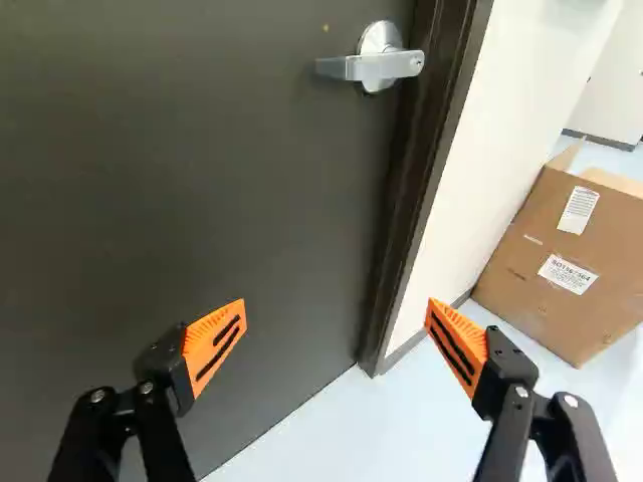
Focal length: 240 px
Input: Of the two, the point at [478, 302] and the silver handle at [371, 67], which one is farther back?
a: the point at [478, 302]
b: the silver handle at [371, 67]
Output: a: the point at [478, 302]
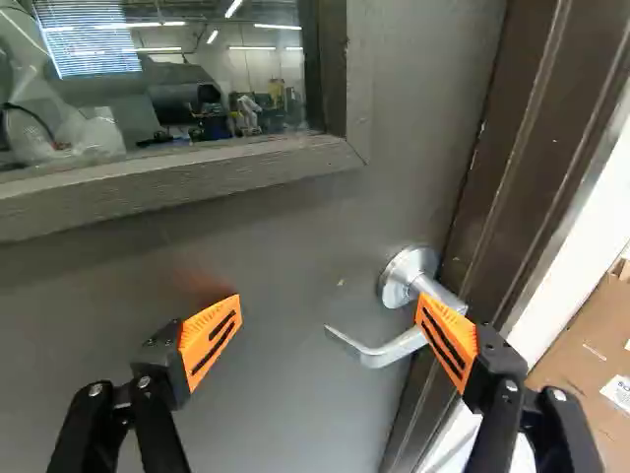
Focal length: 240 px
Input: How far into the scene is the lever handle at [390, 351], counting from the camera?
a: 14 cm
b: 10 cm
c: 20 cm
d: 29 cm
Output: c: 20 cm
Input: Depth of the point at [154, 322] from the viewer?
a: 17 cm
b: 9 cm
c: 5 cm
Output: a: 17 cm
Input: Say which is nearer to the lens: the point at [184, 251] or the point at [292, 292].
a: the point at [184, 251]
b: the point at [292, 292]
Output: a: the point at [184, 251]
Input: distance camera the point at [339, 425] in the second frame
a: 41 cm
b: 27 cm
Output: a: 41 cm
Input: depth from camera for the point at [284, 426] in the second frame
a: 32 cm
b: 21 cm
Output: a: 32 cm
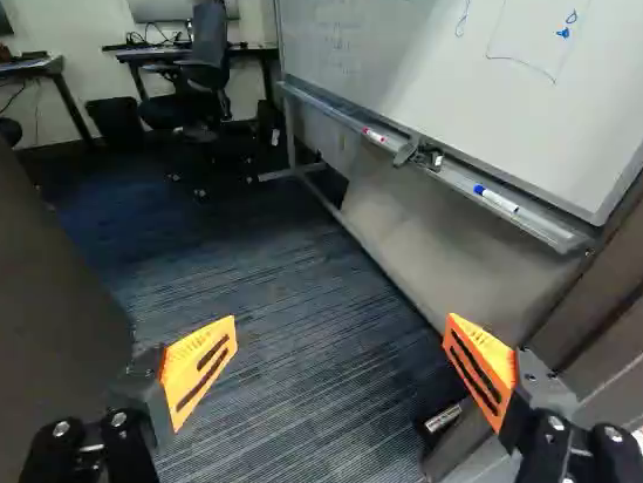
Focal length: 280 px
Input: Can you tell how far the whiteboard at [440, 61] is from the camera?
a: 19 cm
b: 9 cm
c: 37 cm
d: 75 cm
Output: d: 75 cm
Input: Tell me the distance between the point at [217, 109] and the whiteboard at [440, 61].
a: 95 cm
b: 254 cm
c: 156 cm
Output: c: 156 cm
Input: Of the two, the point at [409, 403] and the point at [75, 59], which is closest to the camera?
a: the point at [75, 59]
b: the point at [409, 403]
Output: b: the point at [409, 403]
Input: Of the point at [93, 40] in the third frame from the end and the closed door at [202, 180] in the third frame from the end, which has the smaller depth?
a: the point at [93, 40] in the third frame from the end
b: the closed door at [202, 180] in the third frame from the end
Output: a: the point at [93, 40] in the third frame from the end
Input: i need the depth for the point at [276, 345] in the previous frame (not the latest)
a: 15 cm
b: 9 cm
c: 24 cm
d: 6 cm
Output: c: 24 cm
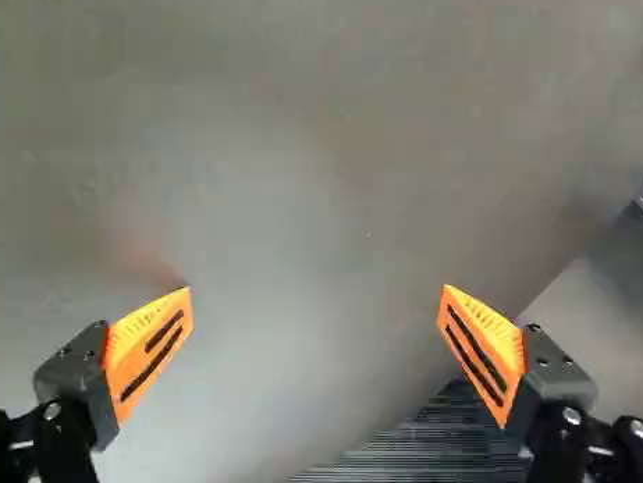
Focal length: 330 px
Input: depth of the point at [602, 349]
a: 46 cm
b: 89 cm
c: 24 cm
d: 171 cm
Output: b: 89 cm
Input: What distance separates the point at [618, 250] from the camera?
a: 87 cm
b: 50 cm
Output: a: 87 cm
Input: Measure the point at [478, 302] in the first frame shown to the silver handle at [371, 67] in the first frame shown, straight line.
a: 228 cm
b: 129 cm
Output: b: 129 cm
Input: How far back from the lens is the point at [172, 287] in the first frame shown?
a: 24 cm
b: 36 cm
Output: b: 36 cm
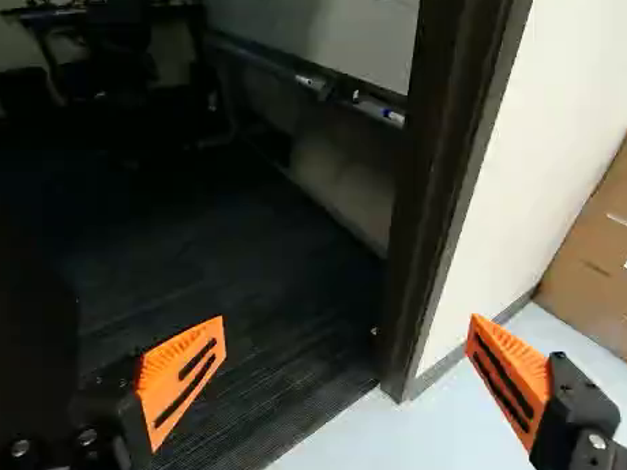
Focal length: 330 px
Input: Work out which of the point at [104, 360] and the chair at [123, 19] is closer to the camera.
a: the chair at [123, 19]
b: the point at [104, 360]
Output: b: the point at [104, 360]
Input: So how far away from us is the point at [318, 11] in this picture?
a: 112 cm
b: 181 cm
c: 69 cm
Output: a: 112 cm
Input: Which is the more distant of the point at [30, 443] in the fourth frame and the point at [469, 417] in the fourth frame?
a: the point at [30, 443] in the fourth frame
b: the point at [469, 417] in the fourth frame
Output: b: the point at [469, 417] in the fourth frame
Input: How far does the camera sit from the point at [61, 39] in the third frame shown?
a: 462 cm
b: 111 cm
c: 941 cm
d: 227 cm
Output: d: 227 cm
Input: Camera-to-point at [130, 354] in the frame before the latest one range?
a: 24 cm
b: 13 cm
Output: b: 13 cm
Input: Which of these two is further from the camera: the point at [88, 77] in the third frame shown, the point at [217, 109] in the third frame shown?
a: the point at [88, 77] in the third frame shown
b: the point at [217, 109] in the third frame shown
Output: a: the point at [88, 77] in the third frame shown
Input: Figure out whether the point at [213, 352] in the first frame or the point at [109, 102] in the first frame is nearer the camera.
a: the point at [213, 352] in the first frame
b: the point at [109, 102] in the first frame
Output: a: the point at [213, 352] in the first frame
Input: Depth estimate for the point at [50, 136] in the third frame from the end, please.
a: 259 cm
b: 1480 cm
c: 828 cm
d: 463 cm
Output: a: 259 cm
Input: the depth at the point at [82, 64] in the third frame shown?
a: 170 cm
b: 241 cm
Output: b: 241 cm
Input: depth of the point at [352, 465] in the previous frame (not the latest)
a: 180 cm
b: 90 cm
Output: b: 90 cm
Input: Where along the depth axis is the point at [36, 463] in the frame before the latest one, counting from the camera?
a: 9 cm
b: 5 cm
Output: a: 9 cm
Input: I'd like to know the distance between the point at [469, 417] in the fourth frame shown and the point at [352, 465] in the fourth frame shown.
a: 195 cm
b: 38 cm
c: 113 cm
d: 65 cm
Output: b: 38 cm
